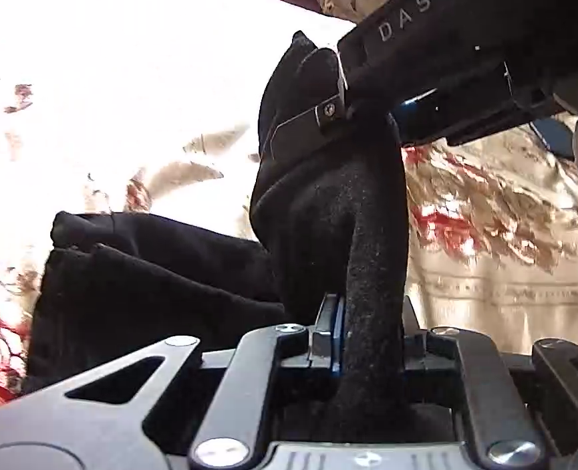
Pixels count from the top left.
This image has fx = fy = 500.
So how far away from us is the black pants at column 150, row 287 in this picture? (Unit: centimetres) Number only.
25.4
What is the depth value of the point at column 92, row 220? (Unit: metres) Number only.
0.272
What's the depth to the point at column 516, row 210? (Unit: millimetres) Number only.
635
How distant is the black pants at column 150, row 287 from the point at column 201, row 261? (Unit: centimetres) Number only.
5.7
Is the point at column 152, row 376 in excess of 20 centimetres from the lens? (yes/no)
No.
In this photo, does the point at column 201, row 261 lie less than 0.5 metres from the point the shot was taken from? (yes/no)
Yes.
